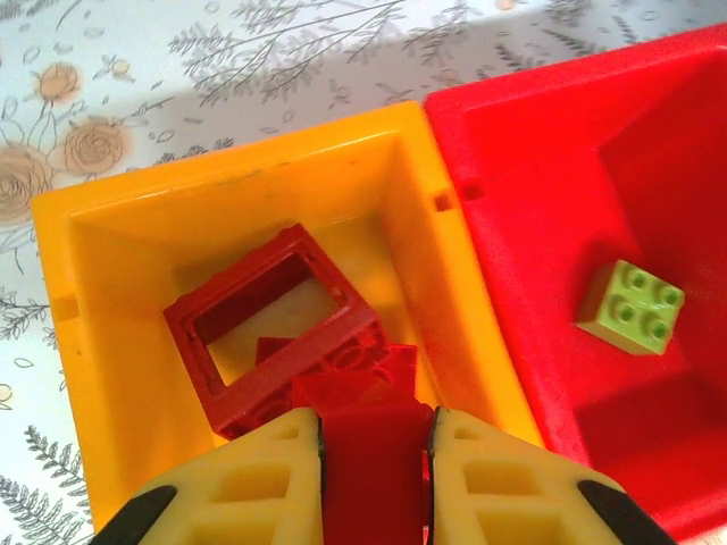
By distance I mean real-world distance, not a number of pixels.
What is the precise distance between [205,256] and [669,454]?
218 mm

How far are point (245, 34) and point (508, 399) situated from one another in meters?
0.214

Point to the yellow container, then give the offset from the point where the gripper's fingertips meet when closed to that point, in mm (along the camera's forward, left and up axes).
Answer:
(114,227), offset (41, 79, 48)

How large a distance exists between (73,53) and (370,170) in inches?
6.88

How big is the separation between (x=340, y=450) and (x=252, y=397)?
7.3cm

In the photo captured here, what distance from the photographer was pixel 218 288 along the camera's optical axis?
0.543 feet

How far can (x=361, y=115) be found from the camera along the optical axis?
0.452ft

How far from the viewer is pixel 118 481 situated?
113 millimetres

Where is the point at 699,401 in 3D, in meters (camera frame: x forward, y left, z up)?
(0.204, -0.155, -0.060)

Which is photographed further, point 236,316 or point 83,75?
point 83,75

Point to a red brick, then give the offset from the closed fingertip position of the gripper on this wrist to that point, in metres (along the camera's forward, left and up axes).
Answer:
[366, 437], offset (-0.018, 0.002, 0.006)

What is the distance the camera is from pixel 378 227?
20.7 cm

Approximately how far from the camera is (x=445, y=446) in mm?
74

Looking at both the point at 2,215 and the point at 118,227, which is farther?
the point at 2,215

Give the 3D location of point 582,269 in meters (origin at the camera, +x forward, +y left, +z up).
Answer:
(0.213, -0.104, 0.002)

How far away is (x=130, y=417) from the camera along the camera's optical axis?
0.125 m

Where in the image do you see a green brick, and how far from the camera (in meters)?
(631, 307), 0.188 meters

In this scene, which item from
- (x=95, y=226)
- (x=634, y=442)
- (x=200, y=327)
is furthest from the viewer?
(x=634, y=442)

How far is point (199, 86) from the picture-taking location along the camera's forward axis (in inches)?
8.60

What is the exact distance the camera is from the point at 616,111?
178 mm

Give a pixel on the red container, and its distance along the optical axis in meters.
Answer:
[511,136], 0.173 meters
